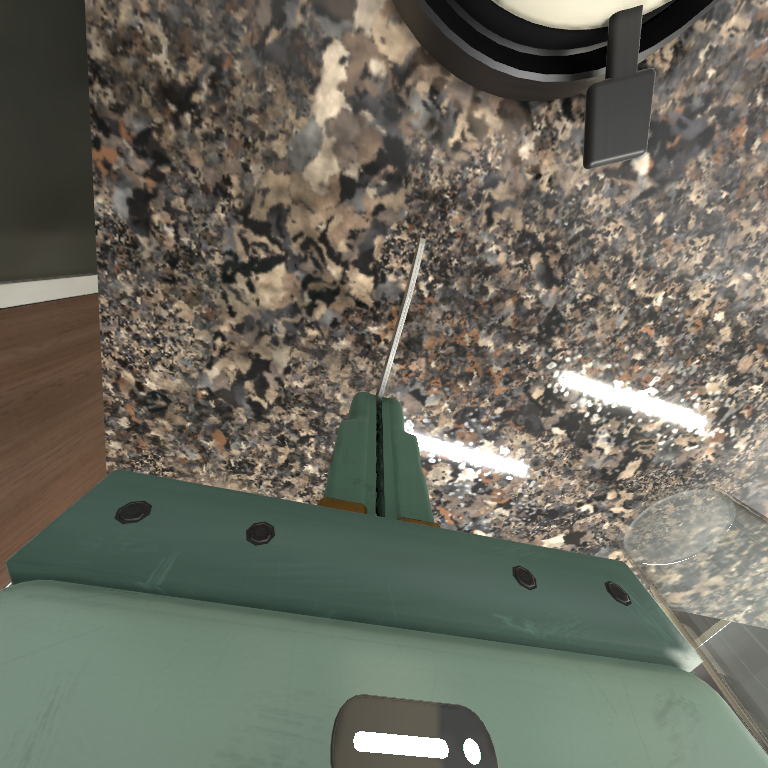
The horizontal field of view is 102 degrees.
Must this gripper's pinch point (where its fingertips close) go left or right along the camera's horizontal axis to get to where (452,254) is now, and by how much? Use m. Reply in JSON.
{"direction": "right", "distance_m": 0.046}

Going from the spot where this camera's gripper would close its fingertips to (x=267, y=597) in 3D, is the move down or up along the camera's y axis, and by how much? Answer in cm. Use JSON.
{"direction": "down", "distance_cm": 1.7}

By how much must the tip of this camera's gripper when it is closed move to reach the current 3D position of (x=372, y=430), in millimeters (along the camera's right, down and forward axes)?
(1, 4, -34)

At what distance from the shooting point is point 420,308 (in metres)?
0.198

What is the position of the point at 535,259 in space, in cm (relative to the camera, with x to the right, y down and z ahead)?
(9.2, -7.6, 18.7)

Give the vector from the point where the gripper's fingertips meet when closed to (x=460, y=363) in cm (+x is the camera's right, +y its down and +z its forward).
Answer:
(5.8, -2.8, 6.2)

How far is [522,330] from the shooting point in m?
0.205

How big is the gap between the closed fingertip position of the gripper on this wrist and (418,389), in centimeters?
7.6

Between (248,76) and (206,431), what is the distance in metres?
0.214

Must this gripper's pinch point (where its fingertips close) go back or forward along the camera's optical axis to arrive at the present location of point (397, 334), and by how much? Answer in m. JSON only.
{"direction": "back", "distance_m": 0.021}

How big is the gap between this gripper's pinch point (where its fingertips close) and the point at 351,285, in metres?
0.086

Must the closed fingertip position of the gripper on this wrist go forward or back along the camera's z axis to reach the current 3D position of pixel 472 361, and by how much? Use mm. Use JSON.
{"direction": "forward", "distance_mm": 61}

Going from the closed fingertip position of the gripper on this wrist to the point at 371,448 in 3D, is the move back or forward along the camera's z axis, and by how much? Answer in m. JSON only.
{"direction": "back", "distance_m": 0.045}

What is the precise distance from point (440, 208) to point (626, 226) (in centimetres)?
11.1

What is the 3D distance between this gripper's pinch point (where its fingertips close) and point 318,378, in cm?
7.8

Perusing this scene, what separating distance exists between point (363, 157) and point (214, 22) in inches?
3.33

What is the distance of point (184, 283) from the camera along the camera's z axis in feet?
0.618

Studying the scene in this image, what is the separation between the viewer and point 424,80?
15.2cm

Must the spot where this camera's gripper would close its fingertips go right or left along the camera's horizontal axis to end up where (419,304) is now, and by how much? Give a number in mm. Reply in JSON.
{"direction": "right", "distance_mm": 28}

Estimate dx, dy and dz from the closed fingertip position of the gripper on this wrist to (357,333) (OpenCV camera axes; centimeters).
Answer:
(-1.3, -4.7, 5.1)
